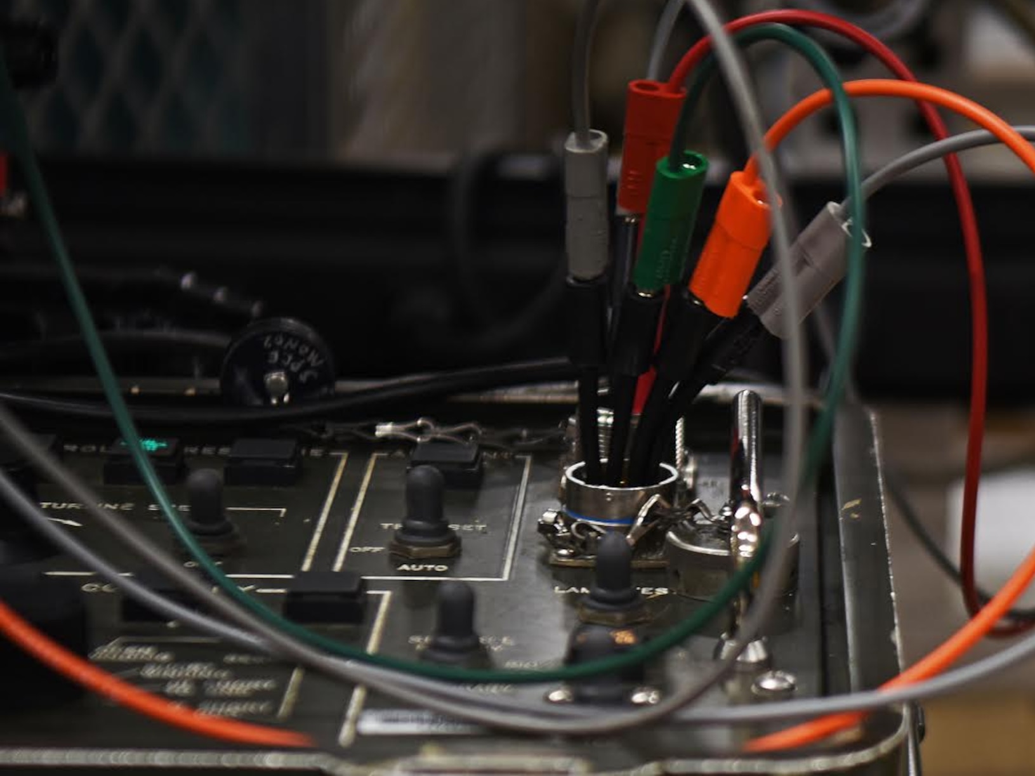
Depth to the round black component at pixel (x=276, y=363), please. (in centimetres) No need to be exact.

82 centimetres.

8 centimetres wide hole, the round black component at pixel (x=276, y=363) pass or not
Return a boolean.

True

